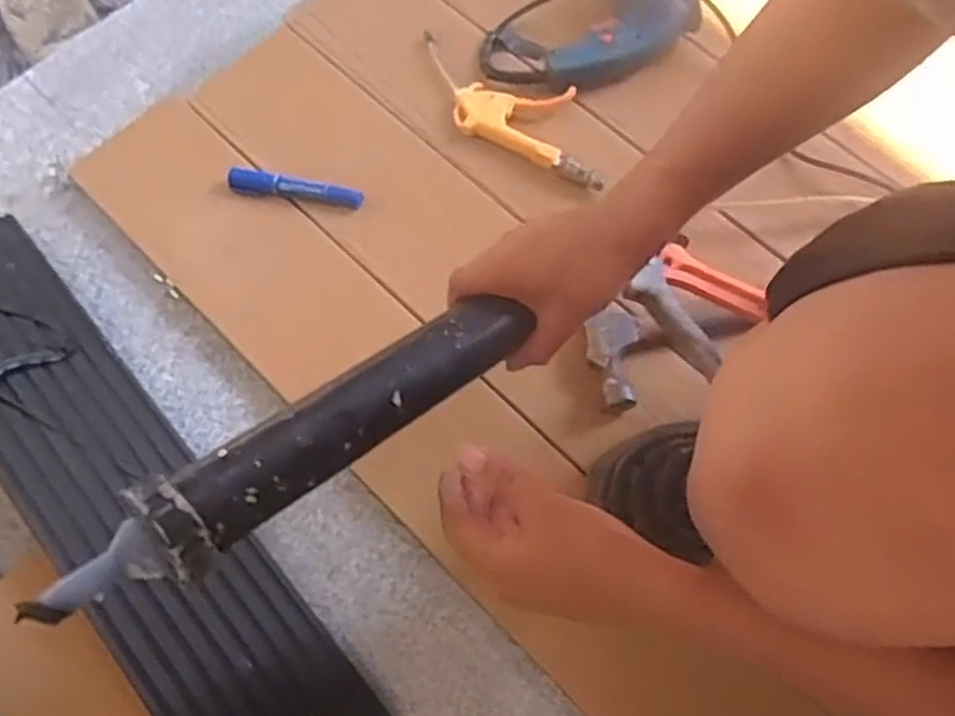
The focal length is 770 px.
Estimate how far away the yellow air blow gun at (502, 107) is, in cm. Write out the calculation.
Opposite edges: (424, 33), (601, 189)
Real size across the view ≈ 25.6 cm
Apparent size = √((601 − 424)² + (189 − 33)²) = 236 px
Distance = focal length × real size / apparent size = 770 × 25.6 / 236 = 83.5 cm
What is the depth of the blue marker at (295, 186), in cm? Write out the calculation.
Opposite edges: (226, 177), (363, 204)
Real size across the view ≈ 14.7 cm
Apparent size = √((363 − 226)² + (204 − 177)²) = 140 px
Distance = focal length × real size / apparent size = 770 × 14.7 / 140 = 80.8 cm
